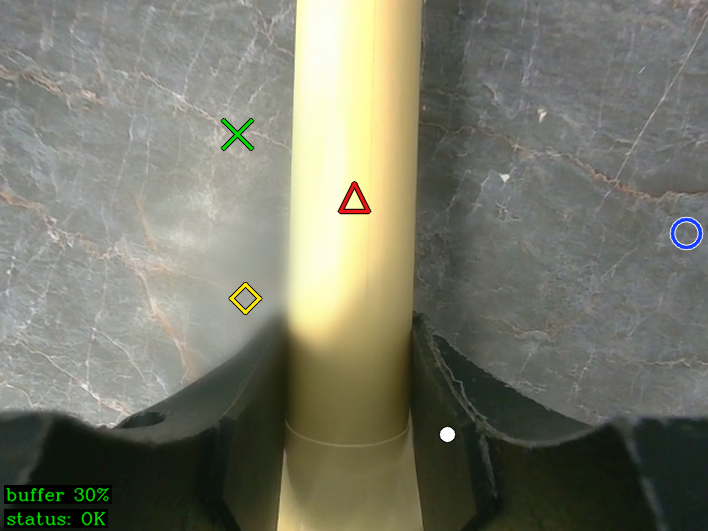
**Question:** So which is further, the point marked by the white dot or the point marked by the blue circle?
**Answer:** The point marked by the blue circle

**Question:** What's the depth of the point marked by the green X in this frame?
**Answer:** Around 179 millimetres

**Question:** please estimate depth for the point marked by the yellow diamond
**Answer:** Around 186 millimetres

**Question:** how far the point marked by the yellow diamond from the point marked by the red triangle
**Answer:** Around 78 millimetres

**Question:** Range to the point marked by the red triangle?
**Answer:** Around 125 millimetres

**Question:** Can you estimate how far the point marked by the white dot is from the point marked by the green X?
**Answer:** Around 137 millimetres

